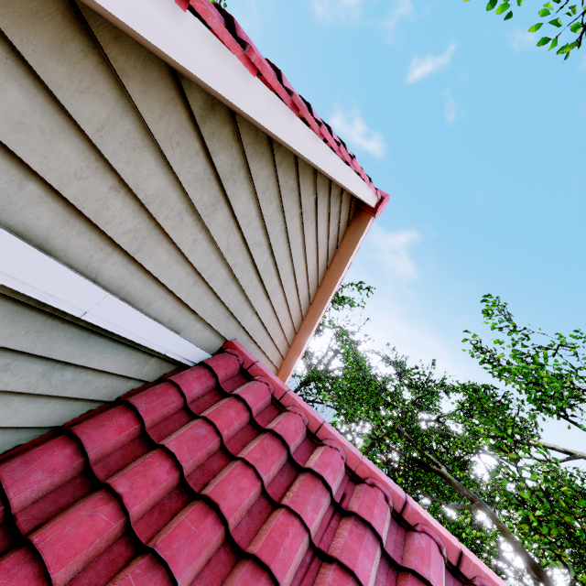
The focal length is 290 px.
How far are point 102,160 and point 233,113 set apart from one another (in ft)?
2.63

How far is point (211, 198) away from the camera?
78.8 inches

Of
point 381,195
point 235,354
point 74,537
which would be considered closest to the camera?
point 74,537

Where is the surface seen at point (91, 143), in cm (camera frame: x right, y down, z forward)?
(-88, -65, 128)

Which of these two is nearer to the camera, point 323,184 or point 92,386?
point 92,386

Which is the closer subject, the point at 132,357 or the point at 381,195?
the point at 132,357

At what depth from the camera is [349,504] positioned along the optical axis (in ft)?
8.64

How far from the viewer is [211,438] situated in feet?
8.28

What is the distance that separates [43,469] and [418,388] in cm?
2175

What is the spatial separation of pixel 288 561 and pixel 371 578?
686 mm

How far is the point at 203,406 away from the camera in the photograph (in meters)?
2.82

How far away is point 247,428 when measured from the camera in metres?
2.84

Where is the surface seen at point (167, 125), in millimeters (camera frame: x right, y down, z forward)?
(-635, -843, 1478)

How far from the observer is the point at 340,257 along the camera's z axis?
192 inches

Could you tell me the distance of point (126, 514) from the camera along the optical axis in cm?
189

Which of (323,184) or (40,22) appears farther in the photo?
(323,184)

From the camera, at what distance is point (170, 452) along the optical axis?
228cm

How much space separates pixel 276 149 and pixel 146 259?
124 cm

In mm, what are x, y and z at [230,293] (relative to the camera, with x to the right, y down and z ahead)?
(-635, 5, 2965)

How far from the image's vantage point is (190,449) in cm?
236

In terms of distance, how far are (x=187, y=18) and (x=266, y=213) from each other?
162 cm

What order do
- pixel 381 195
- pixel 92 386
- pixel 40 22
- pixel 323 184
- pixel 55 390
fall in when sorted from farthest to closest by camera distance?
1. pixel 381 195
2. pixel 323 184
3. pixel 92 386
4. pixel 55 390
5. pixel 40 22

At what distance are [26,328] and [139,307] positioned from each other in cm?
63
